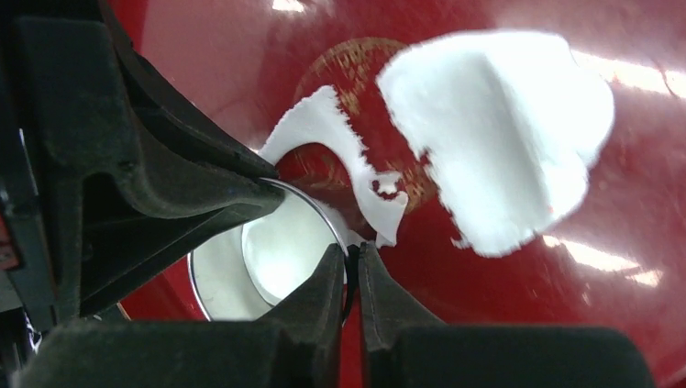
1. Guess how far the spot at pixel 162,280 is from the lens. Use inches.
Estimated at 8.3 inches.
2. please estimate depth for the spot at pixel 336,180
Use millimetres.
The camera is 167 millimetres from the spot at pixel 336,180.
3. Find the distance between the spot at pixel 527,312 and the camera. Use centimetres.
I'd say 14.6 centimetres.
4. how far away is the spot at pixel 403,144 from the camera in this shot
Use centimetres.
The depth is 15.3 centimetres.
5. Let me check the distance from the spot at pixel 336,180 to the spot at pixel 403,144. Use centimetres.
approx 3.3 centimetres
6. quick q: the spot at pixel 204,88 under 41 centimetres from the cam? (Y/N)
Y
